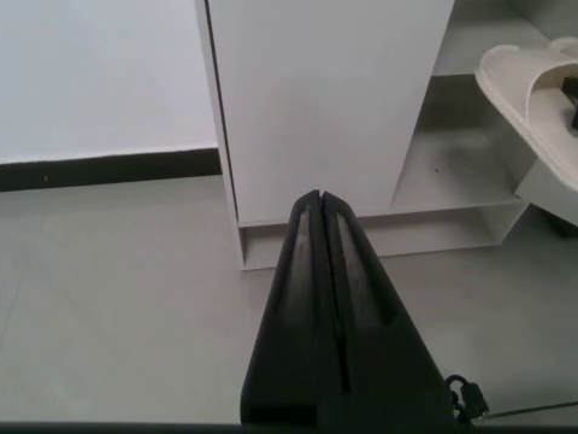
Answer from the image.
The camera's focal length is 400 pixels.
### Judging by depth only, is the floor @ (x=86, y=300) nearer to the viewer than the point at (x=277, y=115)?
No

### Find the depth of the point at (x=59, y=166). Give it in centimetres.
Roughly 70.4 centimetres

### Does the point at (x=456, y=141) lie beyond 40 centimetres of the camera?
Yes

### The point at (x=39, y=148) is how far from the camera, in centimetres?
Roughly 68.3 centimetres

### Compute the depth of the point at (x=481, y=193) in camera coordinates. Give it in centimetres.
Roughly 60.1 centimetres

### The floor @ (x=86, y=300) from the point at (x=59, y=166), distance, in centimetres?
Roughly 25.6 centimetres

